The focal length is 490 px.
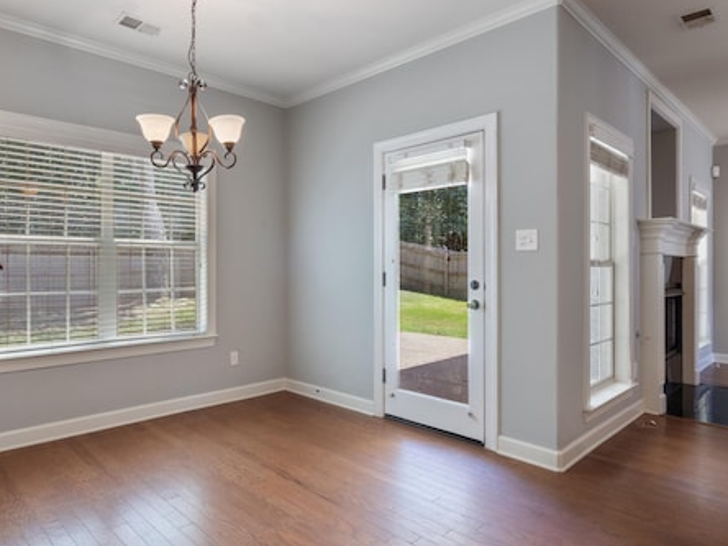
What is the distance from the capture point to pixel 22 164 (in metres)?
3.05

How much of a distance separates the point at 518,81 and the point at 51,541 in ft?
11.9

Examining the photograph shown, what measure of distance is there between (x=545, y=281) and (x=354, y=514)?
178 cm

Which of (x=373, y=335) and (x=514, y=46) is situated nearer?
(x=514, y=46)

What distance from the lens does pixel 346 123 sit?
169 inches

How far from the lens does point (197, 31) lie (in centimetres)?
330

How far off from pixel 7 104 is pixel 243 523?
3.01 meters

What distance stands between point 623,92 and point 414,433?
3085 mm

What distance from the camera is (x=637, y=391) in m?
4.40

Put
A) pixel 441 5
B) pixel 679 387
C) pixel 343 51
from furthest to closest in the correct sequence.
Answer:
pixel 679 387 > pixel 343 51 > pixel 441 5

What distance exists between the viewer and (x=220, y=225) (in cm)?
429

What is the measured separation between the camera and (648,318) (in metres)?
4.48

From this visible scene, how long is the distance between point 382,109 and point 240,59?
1.23 meters

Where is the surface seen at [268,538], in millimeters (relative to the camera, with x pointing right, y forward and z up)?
(-447, 2259, -1209)

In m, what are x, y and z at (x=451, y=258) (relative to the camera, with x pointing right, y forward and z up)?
(0.62, 3.70, 0.11)

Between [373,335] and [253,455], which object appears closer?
[253,455]

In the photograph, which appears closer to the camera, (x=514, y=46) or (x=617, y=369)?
(x=514, y=46)

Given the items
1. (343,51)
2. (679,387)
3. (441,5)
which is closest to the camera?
(441,5)

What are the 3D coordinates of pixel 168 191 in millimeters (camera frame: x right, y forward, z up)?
(-1647, 3918, 689)

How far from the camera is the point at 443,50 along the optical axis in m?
3.64

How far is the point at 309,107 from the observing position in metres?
4.62

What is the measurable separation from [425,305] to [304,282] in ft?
4.48

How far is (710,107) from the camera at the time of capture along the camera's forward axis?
5.57 meters
